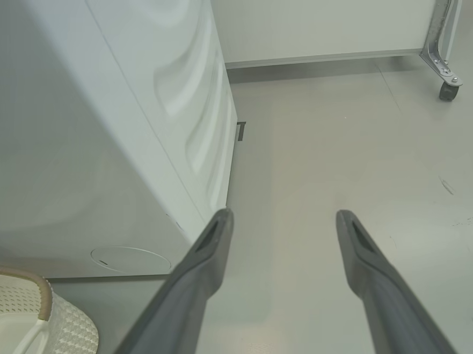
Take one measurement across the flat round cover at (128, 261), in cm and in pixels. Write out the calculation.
True span ≈ 11.8 cm
Edges: (92, 261), (169, 261)
Span in pixels = 169 − 92 = 77 px
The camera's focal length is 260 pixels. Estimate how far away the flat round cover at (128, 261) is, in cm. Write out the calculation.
Distance from the camera = focal length × true span / span in pixels = 260 × 11.8 / 77 = 39.8 cm
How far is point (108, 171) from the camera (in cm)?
24.1
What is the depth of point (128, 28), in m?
0.23
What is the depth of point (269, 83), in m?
0.89
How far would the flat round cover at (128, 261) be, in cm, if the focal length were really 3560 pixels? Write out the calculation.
Distance from the camera = focal length × true span / span in pixels = 3560 × 11.8 / 77 = 545.6 cm
